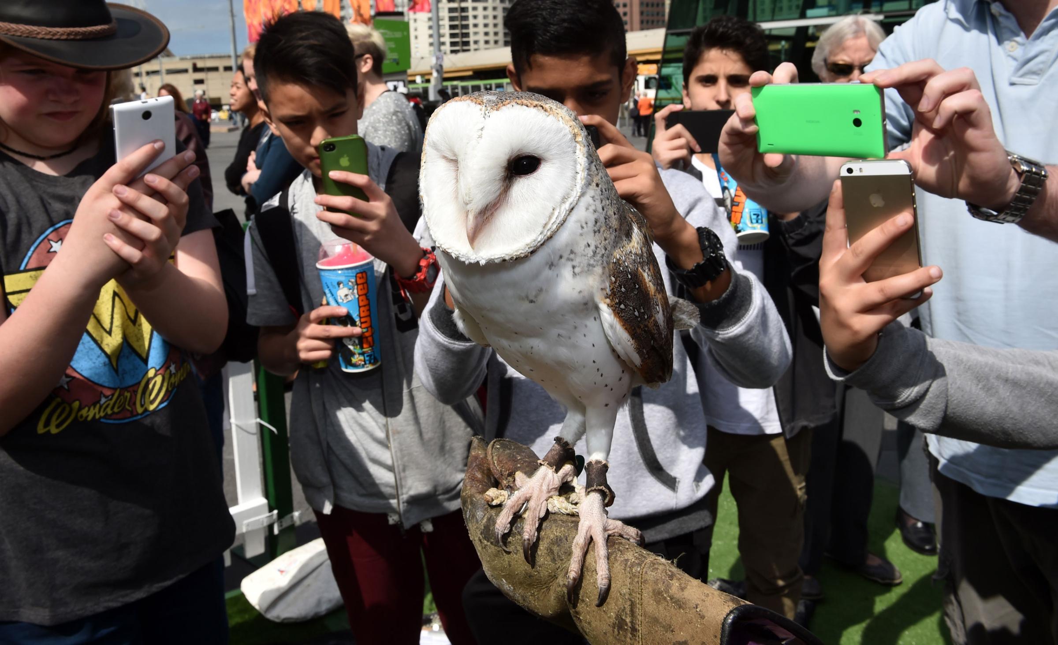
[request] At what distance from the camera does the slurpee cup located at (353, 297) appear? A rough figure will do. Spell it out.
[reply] one hundred twenty centimetres
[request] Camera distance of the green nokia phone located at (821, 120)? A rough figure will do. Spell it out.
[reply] eighty-three centimetres
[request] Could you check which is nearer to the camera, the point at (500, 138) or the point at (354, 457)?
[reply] the point at (500, 138)
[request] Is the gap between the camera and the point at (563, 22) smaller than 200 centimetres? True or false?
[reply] true
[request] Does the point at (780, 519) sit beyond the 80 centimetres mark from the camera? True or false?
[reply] true
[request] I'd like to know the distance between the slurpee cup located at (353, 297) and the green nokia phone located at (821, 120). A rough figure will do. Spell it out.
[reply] sixty-two centimetres
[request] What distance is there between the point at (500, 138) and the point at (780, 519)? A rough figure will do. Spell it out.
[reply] ninety-nine centimetres
